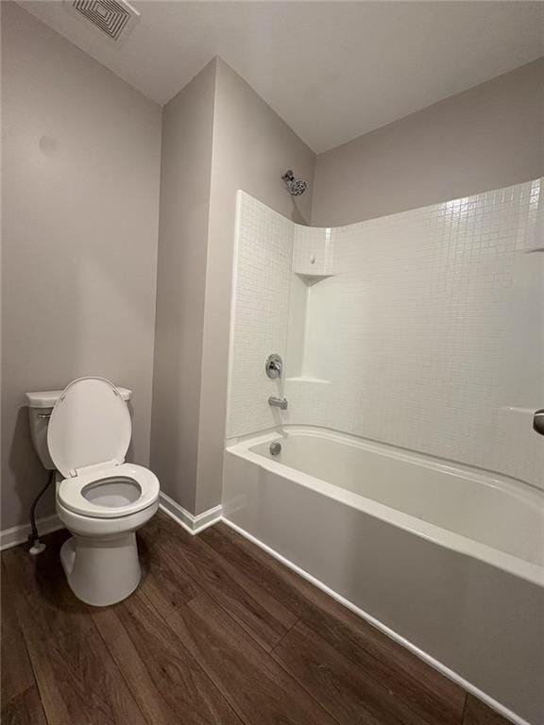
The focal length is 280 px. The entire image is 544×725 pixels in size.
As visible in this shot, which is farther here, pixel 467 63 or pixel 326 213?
pixel 326 213

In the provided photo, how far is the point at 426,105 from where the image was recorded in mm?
1625

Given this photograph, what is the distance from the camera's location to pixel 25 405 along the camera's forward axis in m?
1.34

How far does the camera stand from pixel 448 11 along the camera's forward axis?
3.83ft

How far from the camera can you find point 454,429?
1.51 metres

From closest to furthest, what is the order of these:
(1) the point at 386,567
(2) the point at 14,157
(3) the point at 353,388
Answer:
(1) the point at 386,567
(2) the point at 14,157
(3) the point at 353,388

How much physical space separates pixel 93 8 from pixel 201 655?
255 centimetres

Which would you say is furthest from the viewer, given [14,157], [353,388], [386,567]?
[353,388]

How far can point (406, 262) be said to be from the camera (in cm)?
168

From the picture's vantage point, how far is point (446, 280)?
154 cm

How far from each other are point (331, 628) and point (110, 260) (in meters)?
1.99

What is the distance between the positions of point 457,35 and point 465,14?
0.08 metres

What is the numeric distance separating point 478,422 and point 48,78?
8.76 feet

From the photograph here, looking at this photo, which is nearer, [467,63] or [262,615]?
[262,615]

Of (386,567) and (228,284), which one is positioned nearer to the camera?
(386,567)

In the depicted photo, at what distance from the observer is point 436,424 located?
1.56 meters

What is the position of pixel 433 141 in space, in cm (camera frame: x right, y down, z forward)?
(93, -129, 162)

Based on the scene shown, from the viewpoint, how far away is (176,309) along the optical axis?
162 centimetres

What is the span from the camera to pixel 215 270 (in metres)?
1.47

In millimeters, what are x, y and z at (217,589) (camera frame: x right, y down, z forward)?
(-227, 951, 1168)

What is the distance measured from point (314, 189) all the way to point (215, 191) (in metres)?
1.04

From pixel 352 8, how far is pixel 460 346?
159cm

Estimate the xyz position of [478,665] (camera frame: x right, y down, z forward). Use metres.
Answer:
(0.64, 0.94, 0.86)
